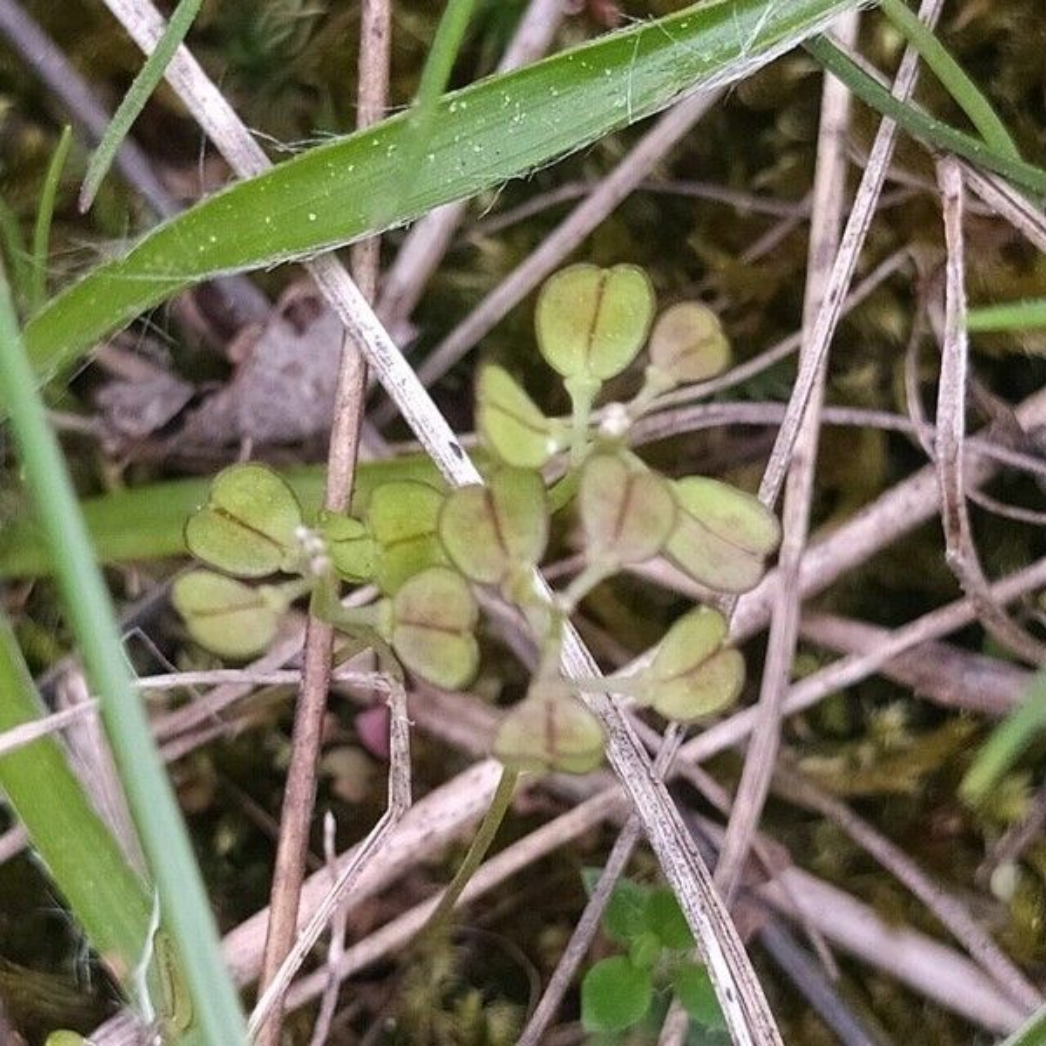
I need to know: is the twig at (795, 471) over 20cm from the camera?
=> Nope
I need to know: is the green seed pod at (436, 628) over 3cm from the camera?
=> Yep
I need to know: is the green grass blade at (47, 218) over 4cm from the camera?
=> Yep
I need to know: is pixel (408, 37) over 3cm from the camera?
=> Yep
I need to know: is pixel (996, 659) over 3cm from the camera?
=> Yep
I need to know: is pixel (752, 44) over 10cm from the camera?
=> Nope
